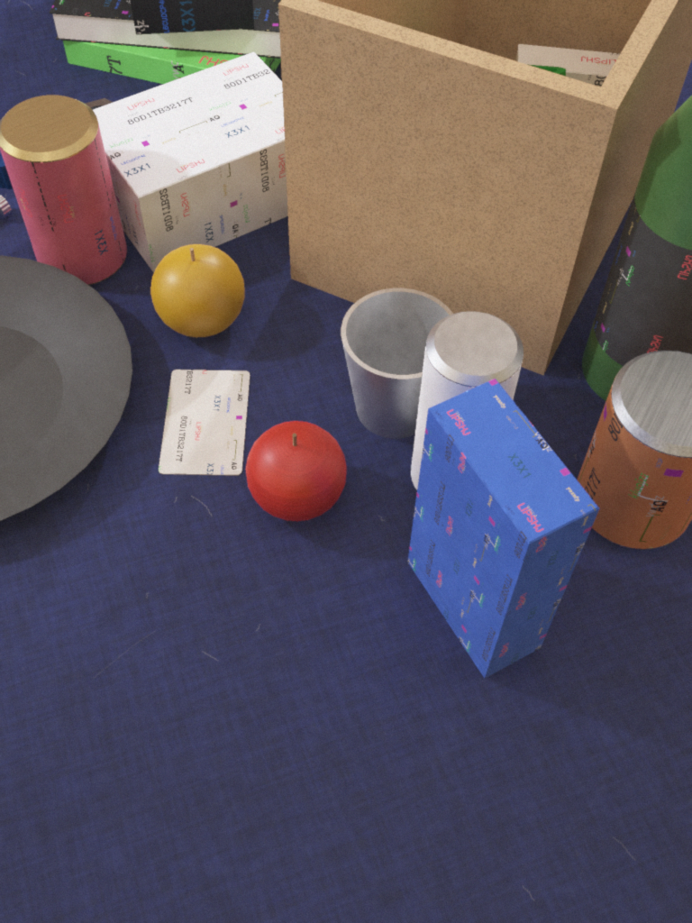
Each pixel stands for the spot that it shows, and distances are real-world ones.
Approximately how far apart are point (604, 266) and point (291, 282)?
0.775 ft

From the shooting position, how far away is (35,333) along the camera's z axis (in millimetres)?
720

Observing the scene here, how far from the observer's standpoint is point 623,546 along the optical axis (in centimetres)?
63.6

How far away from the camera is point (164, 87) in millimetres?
766

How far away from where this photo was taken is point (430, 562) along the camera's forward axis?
1.932 feet

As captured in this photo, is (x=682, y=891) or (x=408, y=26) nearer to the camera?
(x=682, y=891)

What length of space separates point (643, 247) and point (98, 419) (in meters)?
0.355

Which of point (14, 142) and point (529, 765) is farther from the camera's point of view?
point (14, 142)

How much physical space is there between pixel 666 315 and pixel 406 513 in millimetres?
199

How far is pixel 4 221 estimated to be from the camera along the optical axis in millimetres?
789

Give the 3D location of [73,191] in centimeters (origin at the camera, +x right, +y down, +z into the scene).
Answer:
(-18.1, -17.9, 67.7)

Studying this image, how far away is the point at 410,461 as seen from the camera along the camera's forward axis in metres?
0.669

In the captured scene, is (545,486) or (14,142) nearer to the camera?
(545,486)

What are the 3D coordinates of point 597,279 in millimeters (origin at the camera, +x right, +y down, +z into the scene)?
(188, -136, 762)

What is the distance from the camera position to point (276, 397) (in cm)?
69.8

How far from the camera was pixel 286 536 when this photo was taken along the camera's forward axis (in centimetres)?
63.7

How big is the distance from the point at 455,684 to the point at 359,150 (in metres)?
0.328

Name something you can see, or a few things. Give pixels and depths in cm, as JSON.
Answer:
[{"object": "can", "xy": [643, 453], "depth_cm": 55.6}, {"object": "cup", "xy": [391, 349], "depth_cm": 68.4}]
